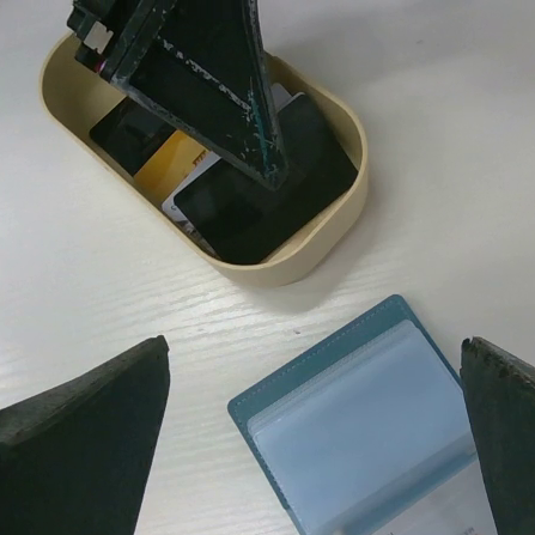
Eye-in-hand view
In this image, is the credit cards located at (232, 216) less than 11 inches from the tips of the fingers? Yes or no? yes
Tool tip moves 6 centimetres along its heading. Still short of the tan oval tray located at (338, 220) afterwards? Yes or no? yes
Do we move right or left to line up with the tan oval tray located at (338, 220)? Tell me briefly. The tan oval tray located at (338, 220) lies to the gripper's right.
